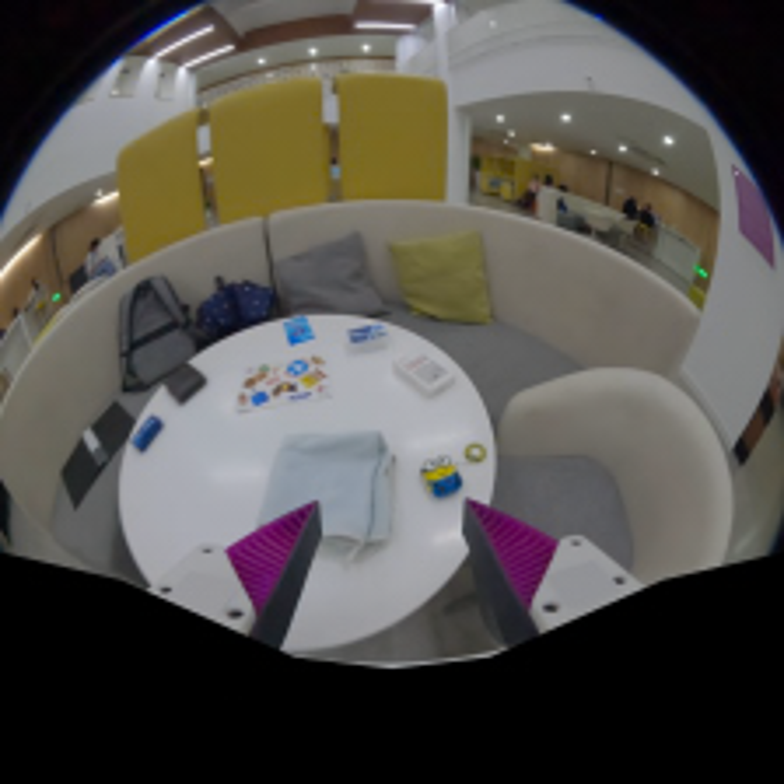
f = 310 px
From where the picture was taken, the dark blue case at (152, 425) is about 20.9 in away.
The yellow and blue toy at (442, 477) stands 1.1 in high.
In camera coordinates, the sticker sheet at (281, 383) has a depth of 25.8 in.
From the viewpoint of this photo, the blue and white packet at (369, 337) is 28.2 in away.
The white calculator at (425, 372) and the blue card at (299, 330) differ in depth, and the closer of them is the white calculator.
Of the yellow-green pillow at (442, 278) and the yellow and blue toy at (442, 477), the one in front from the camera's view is the yellow and blue toy.
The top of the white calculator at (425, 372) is 1.0 in above the table.
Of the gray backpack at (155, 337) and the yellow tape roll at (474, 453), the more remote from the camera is the gray backpack.
